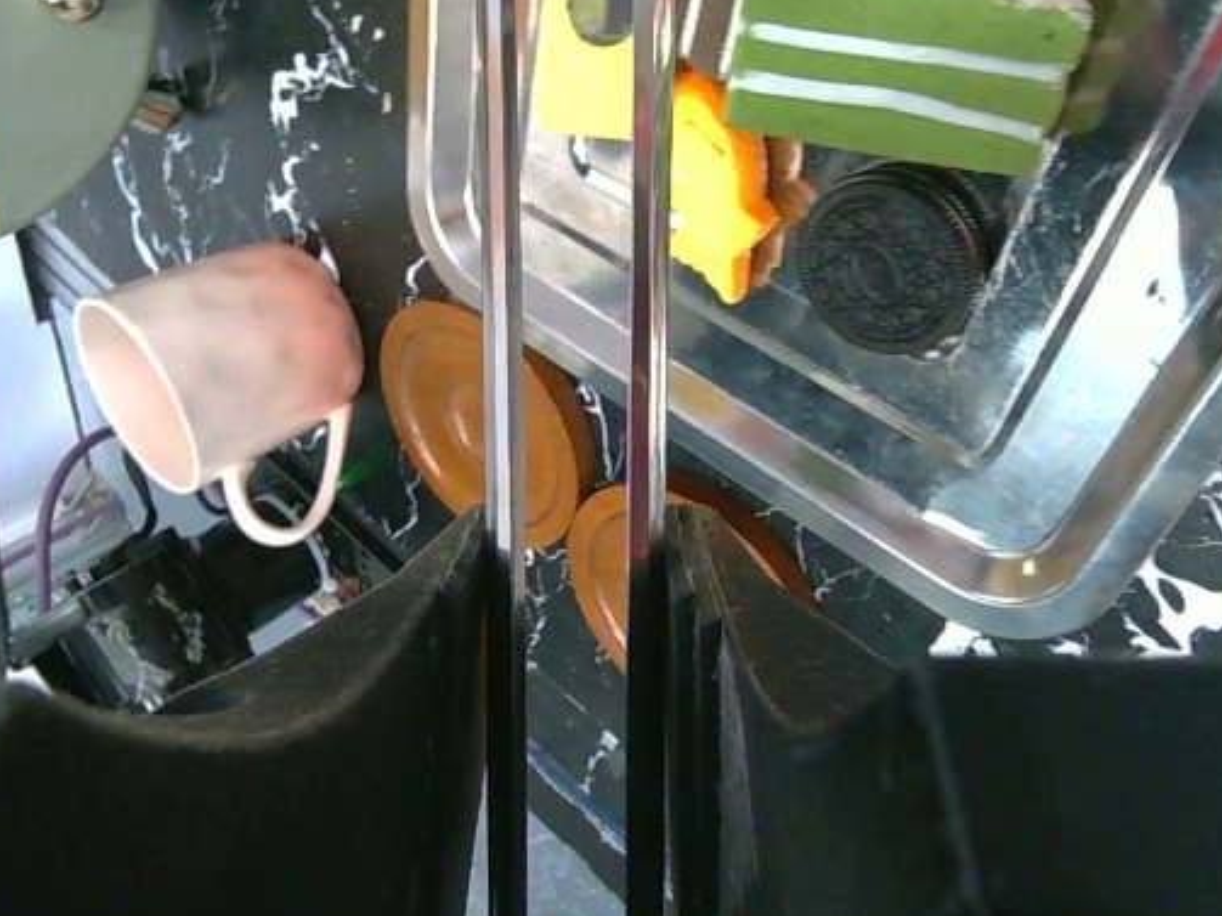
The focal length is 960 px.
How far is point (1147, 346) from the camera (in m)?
0.21
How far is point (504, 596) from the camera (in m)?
0.12
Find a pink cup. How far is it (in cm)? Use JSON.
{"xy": [215, 360], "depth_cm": 36.9}
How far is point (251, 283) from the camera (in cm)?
39.1
